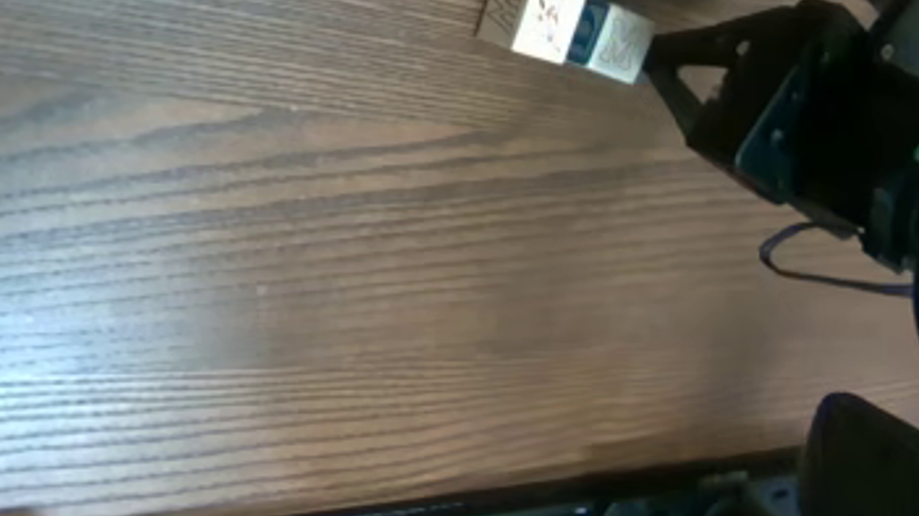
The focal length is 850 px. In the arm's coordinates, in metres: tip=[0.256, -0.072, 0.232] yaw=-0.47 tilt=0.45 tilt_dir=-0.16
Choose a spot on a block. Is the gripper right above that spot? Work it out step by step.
Block: at (530, 22)
Going straight down, the gripper lands at: (54, 33)
Offset right in the picture ≈ 0.184 m
Offset up in the picture ≈ -0.003 m
Picture right, in the arm's axes = (cos(yaw), sin(yaw)) = (cos(-0.47), sin(-0.47)) = (0.892, -0.453)
Picture up, in the arm's axes = (-sin(yaw), cos(yaw)) = (0.453, 0.892)
Move = offset right × picture right + offset up × picture up = 0.184 × (0.892, -0.453) + (-0.003) × (0.453, 0.892) = (0.163, -0.086) m
Goal = tip + move = (0.256, -0.072) + (0.163, -0.086) = (0.419, -0.158) m
Distance to move = √(0.163² + (-0.086)²) = 0.184 m
Lined up (within 0.02 m)? 0.184 ≥ 0.02, so no
